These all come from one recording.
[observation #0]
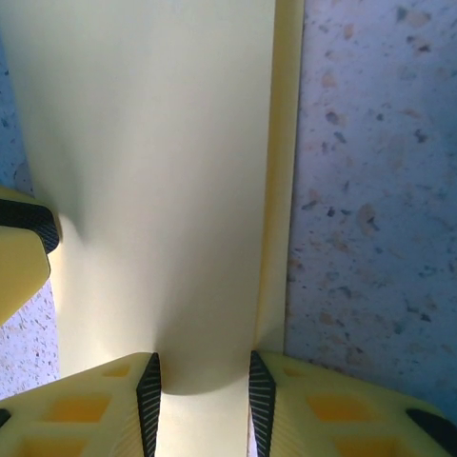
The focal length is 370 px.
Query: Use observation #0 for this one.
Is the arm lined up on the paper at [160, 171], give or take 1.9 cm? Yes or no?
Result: No
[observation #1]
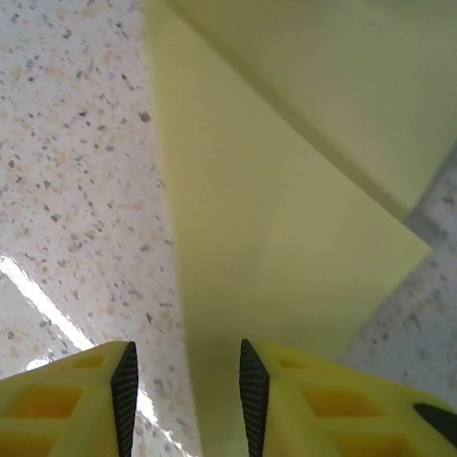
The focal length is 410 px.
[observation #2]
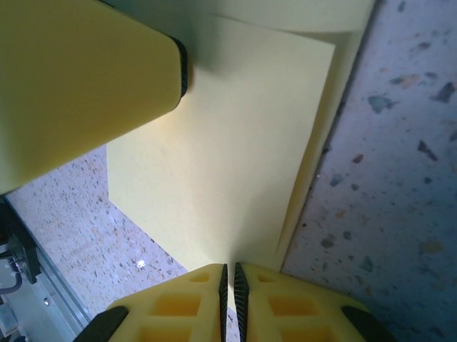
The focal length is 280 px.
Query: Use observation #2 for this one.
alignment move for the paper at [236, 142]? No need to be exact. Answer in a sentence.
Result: Slide 0 cm to the right and 5 cm up.
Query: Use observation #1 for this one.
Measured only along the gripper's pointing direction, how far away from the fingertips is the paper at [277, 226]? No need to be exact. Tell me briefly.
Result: About 4 cm along the axis.
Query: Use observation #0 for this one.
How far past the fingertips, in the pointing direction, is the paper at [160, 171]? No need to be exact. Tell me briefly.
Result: Roughly 2 cm ahead of the tips.
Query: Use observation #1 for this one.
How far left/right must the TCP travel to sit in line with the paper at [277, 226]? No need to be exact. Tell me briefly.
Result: 3 cm to the right, roughly.
